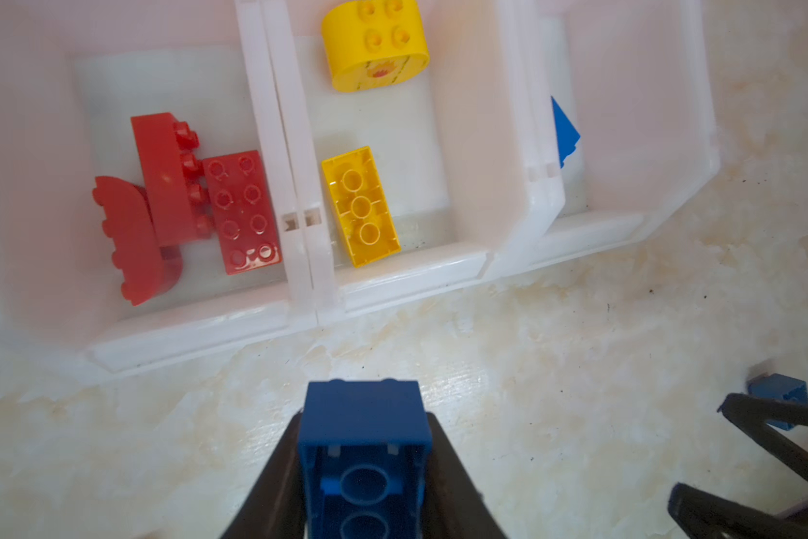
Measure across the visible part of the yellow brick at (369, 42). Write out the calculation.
Actual span ~ 5.8 cm
Edges: (326, 52), (423, 31)
Span in the image = sqrt((423 - 326)**2 + (52 - 31)**2) = 99 px
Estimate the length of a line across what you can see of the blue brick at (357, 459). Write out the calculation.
Actual span ~ 2.9 cm
Edges: (301, 459), (426, 459)
Span in the image = 426 - 301 = 125 px
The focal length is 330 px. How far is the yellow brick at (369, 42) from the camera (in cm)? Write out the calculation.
Distance from the camera = focal length * actual span / span in the image = 330 * 5.8 / 99 = 19.3 cm
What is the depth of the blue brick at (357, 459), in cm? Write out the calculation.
Distance from the camera = focal length * actual span / span in the image = 330 * 2.9 / 125 = 7.7 cm
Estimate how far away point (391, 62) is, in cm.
19.2
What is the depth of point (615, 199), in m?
0.241
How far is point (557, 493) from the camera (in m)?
0.260
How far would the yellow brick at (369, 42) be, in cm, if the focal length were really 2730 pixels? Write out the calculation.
Distance from the camera = focal length * actual span / span in the image = 2730 * 5.8 / 99 = 159.9 cm
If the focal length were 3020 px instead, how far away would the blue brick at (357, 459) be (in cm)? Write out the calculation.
Distance from the camera = focal length * actual span / span in the image = 3020 * 2.9 / 125 = 70.1 cm
